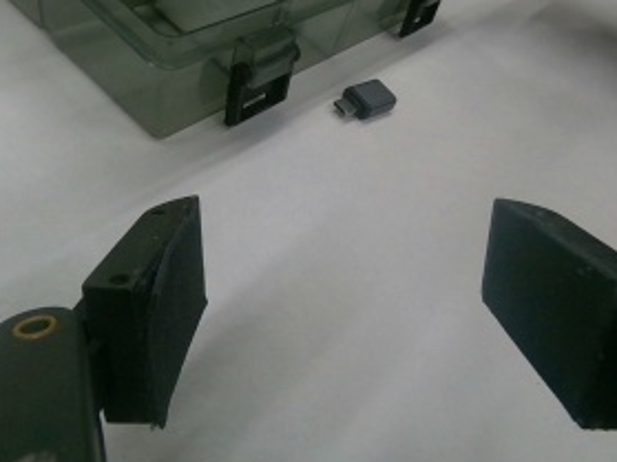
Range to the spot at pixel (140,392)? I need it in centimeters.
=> 7.1
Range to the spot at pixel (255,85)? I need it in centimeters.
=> 15.5
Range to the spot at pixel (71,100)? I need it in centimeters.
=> 15.7
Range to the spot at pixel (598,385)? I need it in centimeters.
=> 6.5
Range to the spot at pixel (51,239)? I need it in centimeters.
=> 12.8
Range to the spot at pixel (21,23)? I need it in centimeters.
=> 17.0
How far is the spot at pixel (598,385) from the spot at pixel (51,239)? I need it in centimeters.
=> 12.7
